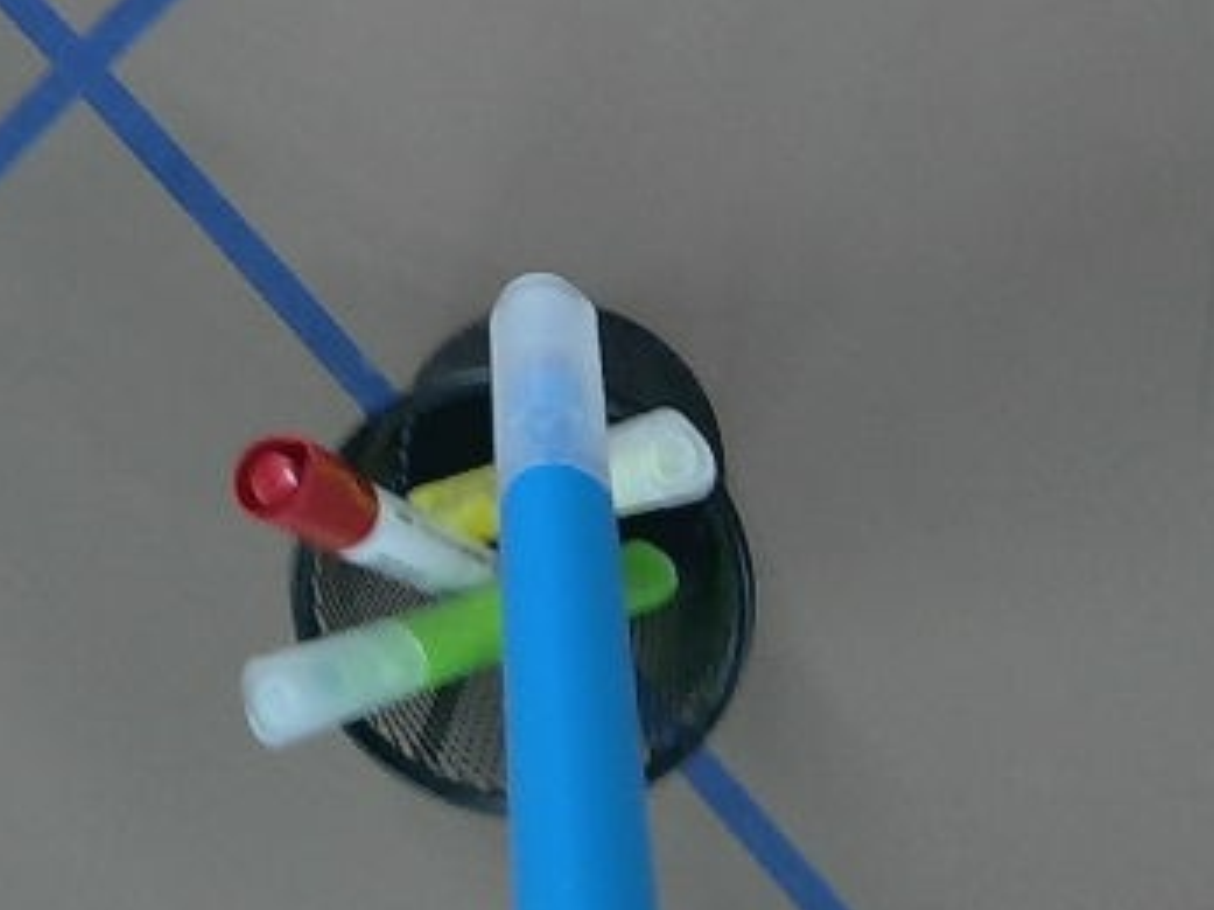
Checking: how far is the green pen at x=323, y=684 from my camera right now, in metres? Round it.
around 0.30 metres
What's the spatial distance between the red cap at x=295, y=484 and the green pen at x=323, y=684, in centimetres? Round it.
around 5 centimetres
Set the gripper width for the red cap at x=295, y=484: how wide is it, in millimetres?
around 15 millimetres
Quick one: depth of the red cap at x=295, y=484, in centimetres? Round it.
around 28 centimetres
